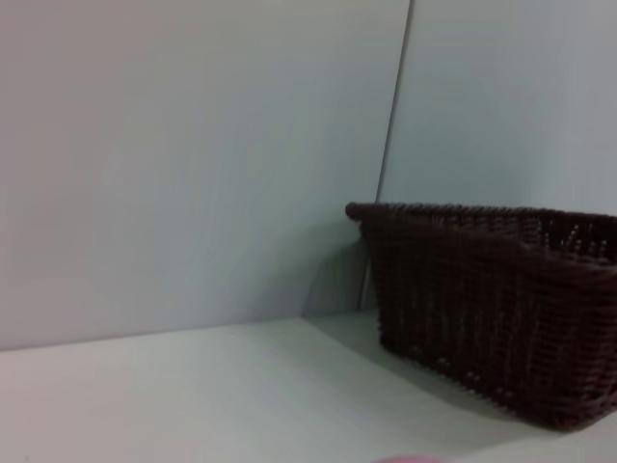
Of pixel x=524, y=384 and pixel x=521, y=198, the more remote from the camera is pixel x=521, y=198.
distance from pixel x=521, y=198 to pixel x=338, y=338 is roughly 24.9 centimetres
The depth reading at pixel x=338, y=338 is 44.4 centimetres.
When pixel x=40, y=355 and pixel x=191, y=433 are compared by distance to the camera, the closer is pixel x=191, y=433.
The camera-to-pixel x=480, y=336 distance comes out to 36.4 centimetres.
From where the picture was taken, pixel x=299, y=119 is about 41.6 centimetres away.
